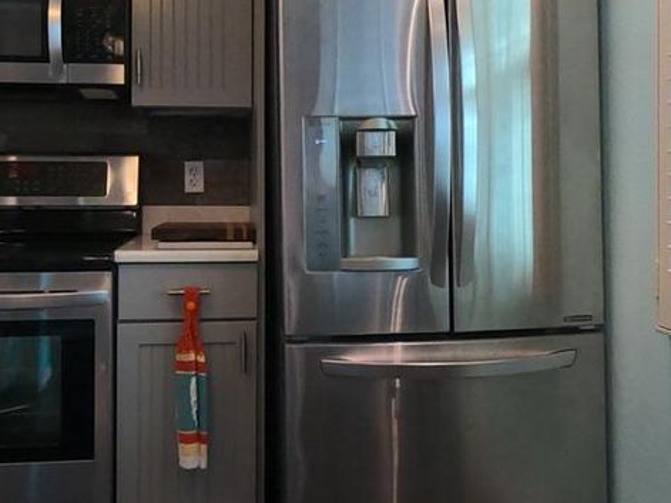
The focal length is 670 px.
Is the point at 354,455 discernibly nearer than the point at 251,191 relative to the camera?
Yes

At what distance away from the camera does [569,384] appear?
6.07ft

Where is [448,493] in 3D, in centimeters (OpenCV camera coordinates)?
(28, 60, 179)

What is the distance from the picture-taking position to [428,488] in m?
1.78

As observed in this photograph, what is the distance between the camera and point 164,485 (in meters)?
1.96

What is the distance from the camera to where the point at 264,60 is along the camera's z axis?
6.42 feet

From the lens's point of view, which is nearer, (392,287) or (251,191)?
(392,287)

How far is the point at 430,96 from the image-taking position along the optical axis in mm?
1654

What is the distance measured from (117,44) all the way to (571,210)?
142 centimetres

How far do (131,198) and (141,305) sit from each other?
1.83 feet

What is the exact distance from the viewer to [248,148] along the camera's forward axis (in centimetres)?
242

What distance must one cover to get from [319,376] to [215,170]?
1013 mm

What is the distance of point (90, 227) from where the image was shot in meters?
2.29

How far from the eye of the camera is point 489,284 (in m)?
1.76

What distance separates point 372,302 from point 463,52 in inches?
26.3

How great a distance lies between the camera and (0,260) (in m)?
1.76

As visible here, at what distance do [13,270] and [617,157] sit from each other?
1.62 metres

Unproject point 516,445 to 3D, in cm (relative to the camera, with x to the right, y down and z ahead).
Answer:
(46, 48, 182)

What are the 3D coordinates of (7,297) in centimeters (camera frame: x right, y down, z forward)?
(-88, 12, 177)

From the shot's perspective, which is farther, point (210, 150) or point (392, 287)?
point (210, 150)

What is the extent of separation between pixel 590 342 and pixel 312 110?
0.95m
